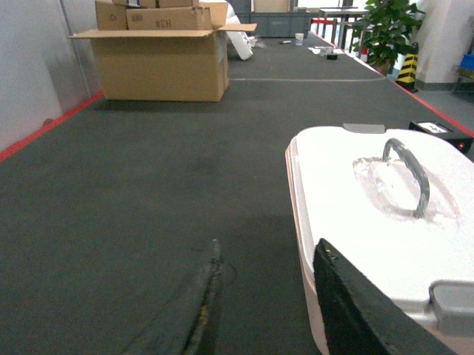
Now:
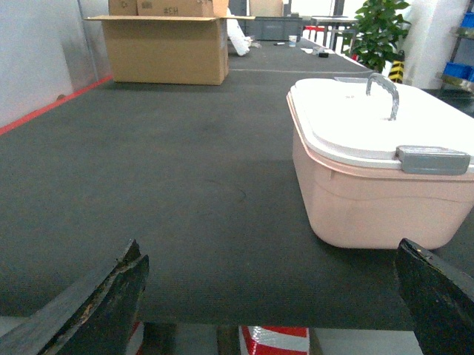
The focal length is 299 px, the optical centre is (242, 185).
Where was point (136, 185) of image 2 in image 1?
[111, 257]
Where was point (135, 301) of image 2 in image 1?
on the gripper
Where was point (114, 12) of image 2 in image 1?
[103, 26]
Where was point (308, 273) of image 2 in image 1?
out of view
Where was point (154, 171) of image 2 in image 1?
[134, 234]
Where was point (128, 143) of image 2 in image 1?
[110, 189]
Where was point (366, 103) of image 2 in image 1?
[382, 179]
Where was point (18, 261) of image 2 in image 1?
out of view
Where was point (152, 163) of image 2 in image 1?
[133, 220]
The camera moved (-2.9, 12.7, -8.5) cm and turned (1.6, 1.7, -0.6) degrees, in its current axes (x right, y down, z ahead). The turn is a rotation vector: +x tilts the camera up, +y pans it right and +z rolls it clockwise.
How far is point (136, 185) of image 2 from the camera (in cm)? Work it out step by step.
In image 1: (111, 257)
Lens distortion: small
Without the rotation = (111, 257) rotated by (-1.6, -1.7, 0.6) degrees = (98, 265)
Shift in y = 265 - 185 = 80 px
Pixels from centre = 265 - 185 = 80 px
Depth = (focal length * move down - pixels from centre * move ahead) / shift = (299 * 12.7 - 80 * (-8.5)) / 80 = (3797.3 - (-680)) / 80 = 4477.3 / 80 = 56.0 cm
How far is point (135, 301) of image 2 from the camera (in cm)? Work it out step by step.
In image 1: it moves with the camera, so can't triangulate
Depth ~ 9.2 cm
